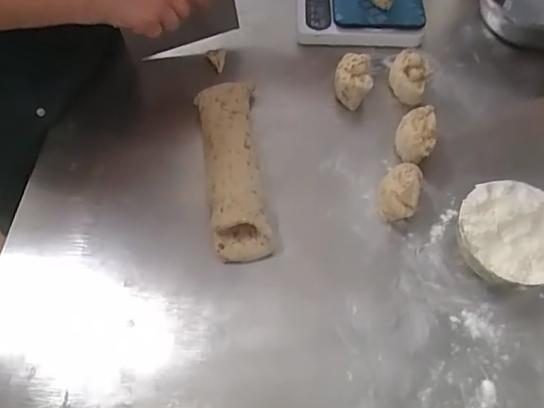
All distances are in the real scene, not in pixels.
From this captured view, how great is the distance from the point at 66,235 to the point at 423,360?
0.616 m

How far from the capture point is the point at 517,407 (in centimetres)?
43.2

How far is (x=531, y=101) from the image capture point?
0.710 m

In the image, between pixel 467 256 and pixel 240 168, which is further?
pixel 240 168

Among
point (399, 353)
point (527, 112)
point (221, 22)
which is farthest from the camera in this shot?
point (527, 112)

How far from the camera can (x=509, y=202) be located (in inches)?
18.78

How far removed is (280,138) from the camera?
0.576m

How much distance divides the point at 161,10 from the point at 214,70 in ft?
0.455

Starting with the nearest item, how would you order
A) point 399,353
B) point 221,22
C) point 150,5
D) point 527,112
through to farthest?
point 399,353
point 150,5
point 221,22
point 527,112

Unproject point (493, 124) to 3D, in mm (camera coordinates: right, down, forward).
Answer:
(334, -120, 732)

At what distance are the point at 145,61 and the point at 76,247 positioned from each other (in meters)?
0.372

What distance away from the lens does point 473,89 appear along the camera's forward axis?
0.693 metres

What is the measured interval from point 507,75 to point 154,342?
29.42 inches

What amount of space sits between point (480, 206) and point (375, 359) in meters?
0.178

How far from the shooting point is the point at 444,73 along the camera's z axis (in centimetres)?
65.9

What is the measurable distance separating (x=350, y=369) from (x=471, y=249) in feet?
0.542

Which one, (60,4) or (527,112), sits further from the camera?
(527,112)

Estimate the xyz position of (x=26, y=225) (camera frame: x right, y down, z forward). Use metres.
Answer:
(-0.394, 0.034, 0.777)

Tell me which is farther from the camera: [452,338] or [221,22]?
[221,22]

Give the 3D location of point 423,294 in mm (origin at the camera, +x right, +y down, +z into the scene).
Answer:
(152, 91, 487)

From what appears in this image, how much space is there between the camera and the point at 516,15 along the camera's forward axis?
2.111ft

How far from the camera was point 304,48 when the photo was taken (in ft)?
2.232

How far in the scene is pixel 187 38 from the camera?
618 mm
